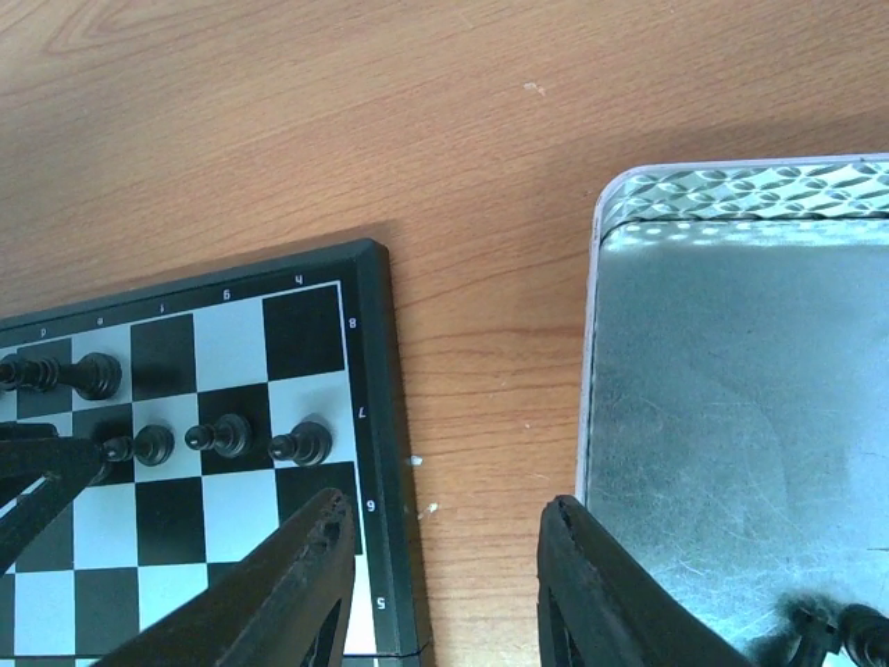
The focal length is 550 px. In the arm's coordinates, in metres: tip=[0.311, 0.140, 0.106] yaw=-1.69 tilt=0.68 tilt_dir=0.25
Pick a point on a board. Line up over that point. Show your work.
Board: at (282, 341)
Going straight down, the gripper lands at: (533, 462)
Offset right in the picture ≈ -0.088 m
Offset up in the picture ≈ 0.044 m
Picture right, in the arm's axes = (cos(yaw), sin(yaw)) = (cos(-1.69), sin(-1.69)) = (-0.119, -0.993)
Picture up, in the arm's axes = (-sin(yaw), cos(yaw)) = (0.993, -0.119)
Move = offset right × picture right + offset up × picture up = -0.088 × (-0.119, -0.993) + 0.044 × (0.993, -0.119) = (0.054, 0.082) m
Target = tip + move = (0.311, 0.140) + (0.054, 0.082) = (0.365, 0.222) m
Distance to move = √(0.054² + 0.082²) = 0.098 m
Lined up to begin with (within 0.02 m)? 0.098 ≥ 0.02, so no
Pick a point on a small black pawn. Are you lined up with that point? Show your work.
Small black pawn: at (229, 437)
Going straight down, the gripper lands at: (533, 462)
Offset right in the picture ≈ -0.104 m
Offset up in the picture ≈ 0.010 m
Picture right, in the arm's axes = (cos(yaw), sin(yaw)) = (cos(-1.69), sin(-1.69)) = (-0.119, -0.993)
Picture up, in the arm's axes = (-sin(yaw), cos(yaw)) = (0.993, -0.119)
Move = offset right × picture right + offset up × picture up = -0.104 × (-0.119, -0.993) + 0.010 × (0.993, -0.119) = (0.022, 0.102) m
Target = tip + move = (0.311, 0.140) + (0.022, 0.102) = (0.333, 0.242) m
Distance to move = √(0.022² + 0.102²) = 0.104 m
Lined up (within 0.02 m)? 0.104 ≥ 0.02, so no
